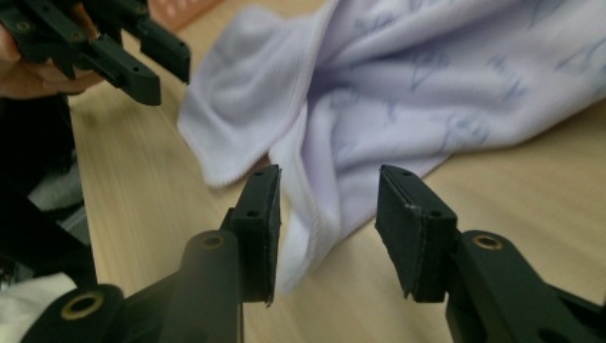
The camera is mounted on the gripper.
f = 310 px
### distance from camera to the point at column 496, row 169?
~5.6 inches

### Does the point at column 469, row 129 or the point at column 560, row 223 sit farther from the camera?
the point at column 469, row 129

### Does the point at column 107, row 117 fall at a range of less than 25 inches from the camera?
yes

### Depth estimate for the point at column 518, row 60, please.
~6.7 inches

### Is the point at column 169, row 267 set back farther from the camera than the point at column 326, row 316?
yes

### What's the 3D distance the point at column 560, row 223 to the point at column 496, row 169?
~1.3 inches

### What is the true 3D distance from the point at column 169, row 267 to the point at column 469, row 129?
~7.0 inches

